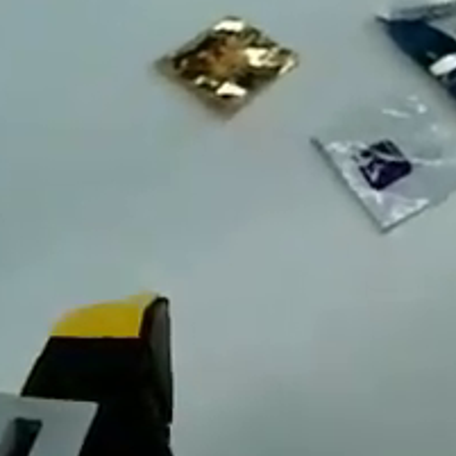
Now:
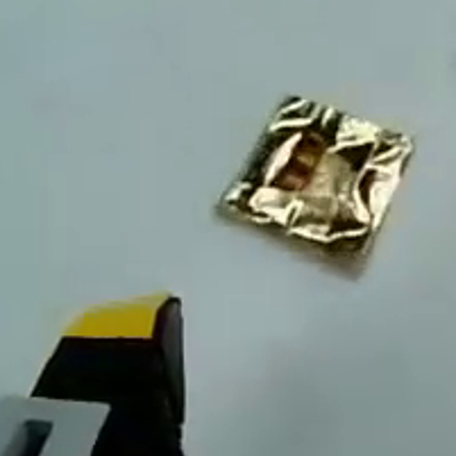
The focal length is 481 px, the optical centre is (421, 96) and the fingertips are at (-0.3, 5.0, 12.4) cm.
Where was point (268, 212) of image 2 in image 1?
[186, 71]
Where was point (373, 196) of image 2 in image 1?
[257, 77]
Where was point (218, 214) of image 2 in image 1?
[153, 67]
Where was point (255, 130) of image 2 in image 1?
[199, 28]
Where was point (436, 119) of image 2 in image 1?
[326, 52]
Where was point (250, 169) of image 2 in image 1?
[186, 49]
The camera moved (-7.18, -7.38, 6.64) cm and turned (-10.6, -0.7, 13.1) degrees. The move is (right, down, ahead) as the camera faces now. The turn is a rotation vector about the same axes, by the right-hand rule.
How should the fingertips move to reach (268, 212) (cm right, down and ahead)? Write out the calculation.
Match in image 1: (186, 71)
Lens distortion: large, but it has little effect on this depth
Without the rotation = (186, 71) rotated by (10.6, 0.7, -13.1) degrees = (180, 36)
Shift in y = 36 - 212 = -176 px
Pixels from centre = 36 - 96 = -60 px
Depth = (focal length * move down - pixels from centre * move ahead) / shift = (481 * (-7.38) - (-60) * 6.64) / (-176) = (-3549.78 - (-398.4)) / (-176) = -3151.38 / (-176) = 17.9 cm
Right of the camera ≈ -6.0 cm
Down from the camera ≈ 4.6 cm
From the fingertips = (right, down, depth) - fingertips = (-6.0, 4.6, 17.9) - (-0.3, 5.0, 12.4) = (-5.7, -0.4, 5.5) cm
Between the fingers? no
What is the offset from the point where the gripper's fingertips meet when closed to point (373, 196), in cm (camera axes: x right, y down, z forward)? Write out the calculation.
Match in image 1: (257, 77)
Lens distortion: small
Without the rotation = (257, 77) rotated by (10.6, 0.7, -13.1) degrees = (250, 25)
Shift in y = 25 - 196 = -171 px
Pixels from centre = 25 - 96 = -71 px
Depth = (focal length * move down - pixels from centre * move ahead) / shift = (481 * (-7.38) - (-71) * 6.64) / (-171) = (-3549.78 - (-471.44)) / (-171) = -3078.34 / (-171) = 18.0 cm
Right of the camera = (x - centre x) * depth / focal length = (373 - 421) * 18.0 / 481 = -1.8 cm
Down from the camera = (y - centre y) * depth / focal length = (196 - 96) * 18.0 / 481 = 3.7 cm
From the fingertips = (right, down, depth) - fingertips = (-1.8, 3.7, 18.0) - (-0.3, 5.0, 12.4) = (-1.5, -1.3, 5.6) cm
Between the fingers? no
